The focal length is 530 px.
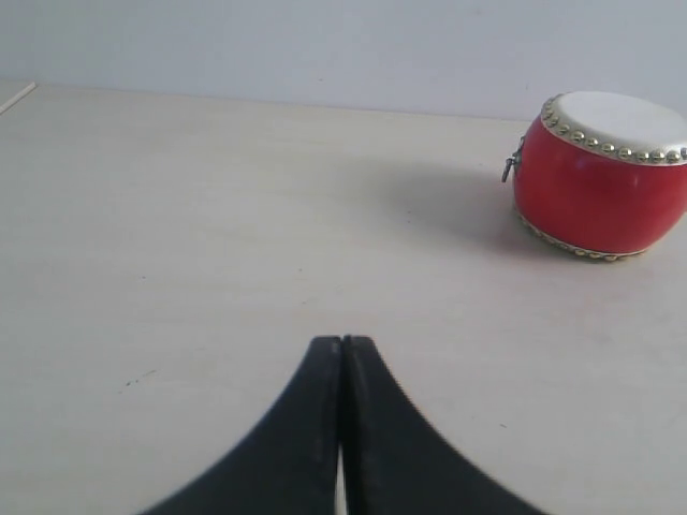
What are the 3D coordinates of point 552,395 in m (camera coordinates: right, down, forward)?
(0.132, 0.101, 0.333)

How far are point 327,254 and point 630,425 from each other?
0.236 meters

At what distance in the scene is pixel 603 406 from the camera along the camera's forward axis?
329mm

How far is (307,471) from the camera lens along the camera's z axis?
67 millimetres

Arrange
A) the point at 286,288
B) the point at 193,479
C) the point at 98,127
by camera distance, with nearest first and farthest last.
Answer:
the point at 193,479 < the point at 286,288 < the point at 98,127

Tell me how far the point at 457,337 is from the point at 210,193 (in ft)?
0.865

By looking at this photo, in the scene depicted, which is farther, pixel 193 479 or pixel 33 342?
pixel 33 342

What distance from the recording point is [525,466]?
0.293 meters

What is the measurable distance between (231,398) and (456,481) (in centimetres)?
27.2

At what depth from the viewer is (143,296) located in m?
0.381

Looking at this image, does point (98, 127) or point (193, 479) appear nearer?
point (193, 479)

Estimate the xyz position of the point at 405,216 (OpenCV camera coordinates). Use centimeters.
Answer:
(5.9, -1.6, 48.5)

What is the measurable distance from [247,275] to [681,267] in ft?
1.178

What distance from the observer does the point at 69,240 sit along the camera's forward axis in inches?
16.76

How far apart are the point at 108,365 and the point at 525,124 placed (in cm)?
55.0

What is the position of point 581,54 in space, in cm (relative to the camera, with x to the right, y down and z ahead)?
(28.6, -21.4, 63.6)

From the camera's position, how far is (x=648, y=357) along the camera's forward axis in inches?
14.31

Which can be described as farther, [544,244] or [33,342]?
[544,244]

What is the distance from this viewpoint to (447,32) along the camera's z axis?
622 millimetres

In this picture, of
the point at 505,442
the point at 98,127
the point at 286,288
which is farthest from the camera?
the point at 98,127

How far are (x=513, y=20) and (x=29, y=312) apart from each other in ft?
1.853

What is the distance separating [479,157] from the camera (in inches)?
23.20

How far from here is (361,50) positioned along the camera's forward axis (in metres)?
0.635
